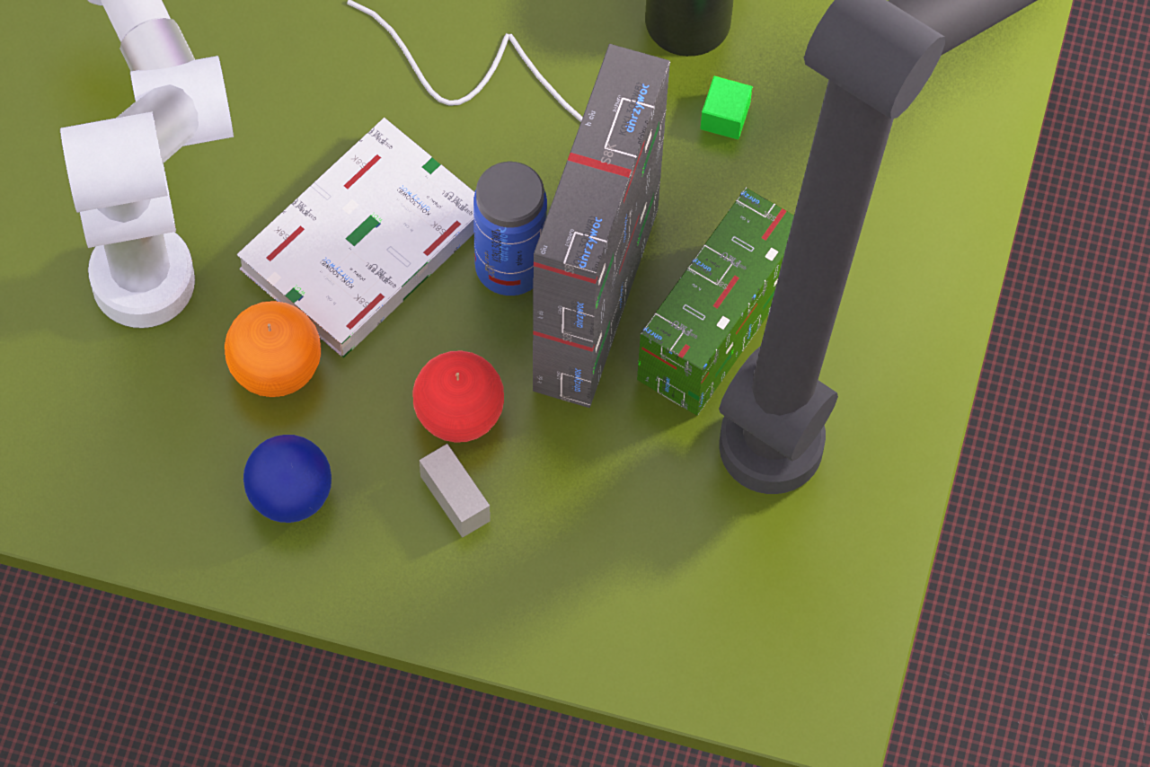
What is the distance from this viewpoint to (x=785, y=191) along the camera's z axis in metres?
3.003

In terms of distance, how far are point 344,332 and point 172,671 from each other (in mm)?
788

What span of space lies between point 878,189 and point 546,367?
365 mm

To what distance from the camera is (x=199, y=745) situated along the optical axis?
354.1 cm

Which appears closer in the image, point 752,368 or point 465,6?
point 752,368

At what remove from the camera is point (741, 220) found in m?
2.882

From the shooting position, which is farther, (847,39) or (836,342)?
(836,342)

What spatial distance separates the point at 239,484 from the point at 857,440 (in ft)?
1.751

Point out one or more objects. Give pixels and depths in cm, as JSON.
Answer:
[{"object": "box", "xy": [716, 304], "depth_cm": 284.9}, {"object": "book", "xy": [362, 236], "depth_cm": 294.6}]

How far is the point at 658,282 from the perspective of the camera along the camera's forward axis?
2.964 m

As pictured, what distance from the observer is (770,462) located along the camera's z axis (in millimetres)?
2855

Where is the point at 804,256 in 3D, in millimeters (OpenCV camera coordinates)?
(176, -97, 2572)

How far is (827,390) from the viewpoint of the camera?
9.162ft

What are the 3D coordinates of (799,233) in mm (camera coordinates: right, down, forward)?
(171, -115, 2557)

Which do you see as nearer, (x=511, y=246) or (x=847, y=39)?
(x=847, y=39)

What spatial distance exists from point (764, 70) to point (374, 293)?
0.424m

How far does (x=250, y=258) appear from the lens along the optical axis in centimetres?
293.6

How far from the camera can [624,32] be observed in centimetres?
306.9
